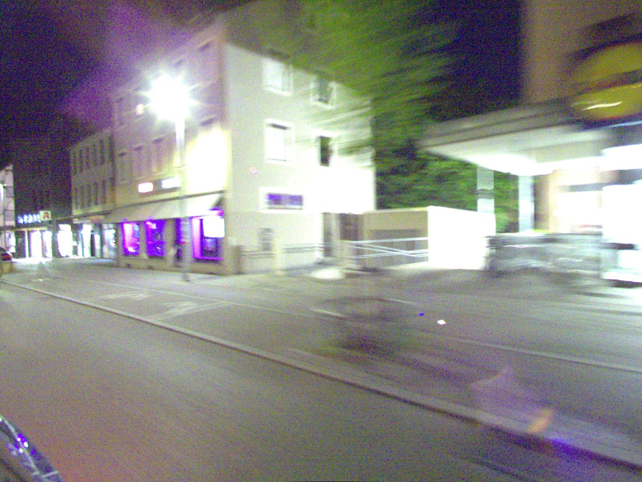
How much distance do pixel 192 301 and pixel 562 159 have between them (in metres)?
9.59

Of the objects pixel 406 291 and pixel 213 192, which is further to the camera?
pixel 213 192

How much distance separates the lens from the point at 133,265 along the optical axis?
2102 cm

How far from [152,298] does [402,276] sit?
6.85 meters

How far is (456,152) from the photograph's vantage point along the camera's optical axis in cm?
1030

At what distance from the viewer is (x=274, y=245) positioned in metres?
16.1

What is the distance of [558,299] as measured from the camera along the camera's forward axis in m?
7.33

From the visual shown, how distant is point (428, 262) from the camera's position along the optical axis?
15757 mm

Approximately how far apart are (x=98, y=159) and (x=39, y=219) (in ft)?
39.7

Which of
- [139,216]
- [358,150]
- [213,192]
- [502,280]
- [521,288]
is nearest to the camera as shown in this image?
[358,150]

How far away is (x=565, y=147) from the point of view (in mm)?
9521

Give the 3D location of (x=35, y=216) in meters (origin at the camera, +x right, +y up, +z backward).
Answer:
(-27.06, 2.23, -39.07)

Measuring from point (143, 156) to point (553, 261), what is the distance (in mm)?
18111

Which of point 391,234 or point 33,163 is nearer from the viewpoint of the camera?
point 391,234

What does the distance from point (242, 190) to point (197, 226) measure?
129 inches

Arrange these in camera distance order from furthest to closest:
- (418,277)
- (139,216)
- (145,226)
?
(145,226)
(139,216)
(418,277)

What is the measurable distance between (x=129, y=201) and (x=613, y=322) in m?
21.2

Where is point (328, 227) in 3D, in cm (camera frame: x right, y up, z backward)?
(38, 60, -1861)

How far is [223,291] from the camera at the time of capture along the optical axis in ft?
36.6

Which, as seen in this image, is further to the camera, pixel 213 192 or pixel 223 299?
pixel 213 192

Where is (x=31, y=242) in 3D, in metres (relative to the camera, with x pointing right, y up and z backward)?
(-28.31, -0.12, -40.33)

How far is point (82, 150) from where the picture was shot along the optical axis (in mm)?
34848

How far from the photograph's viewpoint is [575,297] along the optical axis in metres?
7.38
